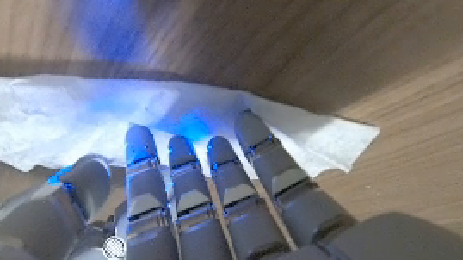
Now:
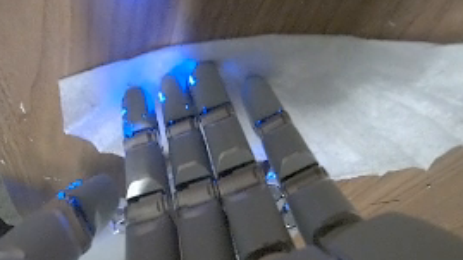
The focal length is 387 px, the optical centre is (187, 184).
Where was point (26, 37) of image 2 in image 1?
out of view
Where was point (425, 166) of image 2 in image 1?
hidden
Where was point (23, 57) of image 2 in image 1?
out of view
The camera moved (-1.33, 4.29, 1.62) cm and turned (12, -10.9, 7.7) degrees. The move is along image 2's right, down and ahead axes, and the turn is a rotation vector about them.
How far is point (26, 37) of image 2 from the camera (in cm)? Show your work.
Match in image 1: out of view, so can't triangulate
Estimated depth ≈ 15.4 cm
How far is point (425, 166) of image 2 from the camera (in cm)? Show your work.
Match in image 1: hidden, so can't triangulate
Estimated depth ≈ 19.7 cm
